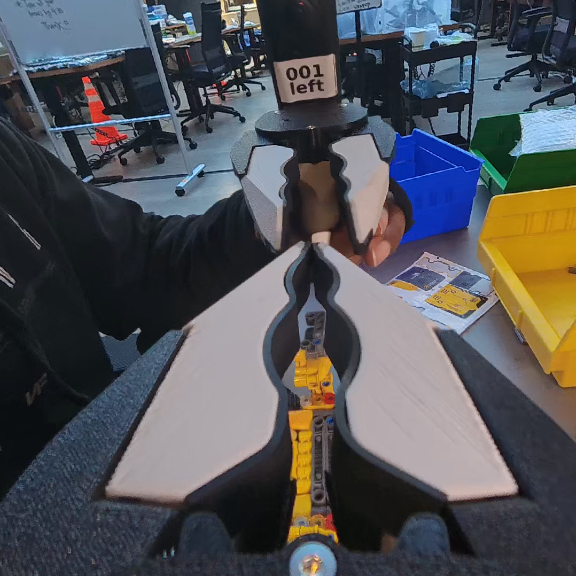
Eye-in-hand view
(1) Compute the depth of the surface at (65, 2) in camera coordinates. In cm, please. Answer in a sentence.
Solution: From the lens, the surface at (65, 2) is about 262.2cm away.
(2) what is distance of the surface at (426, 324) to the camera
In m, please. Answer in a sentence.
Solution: The z-distance from the camera to the surface at (426, 324) is 0.095m.
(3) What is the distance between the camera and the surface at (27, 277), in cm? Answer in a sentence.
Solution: The surface at (27, 277) lies at roughly 35.0cm from the camera.
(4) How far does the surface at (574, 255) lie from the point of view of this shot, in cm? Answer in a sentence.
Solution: Looking through the camera, the surface at (574, 255) is about 49.2cm away.
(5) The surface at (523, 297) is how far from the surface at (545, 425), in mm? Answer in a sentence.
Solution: The real-world distance between the surface at (545, 425) and the surface at (523, 297) is approximately 375mm.
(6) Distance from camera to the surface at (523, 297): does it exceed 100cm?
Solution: nope
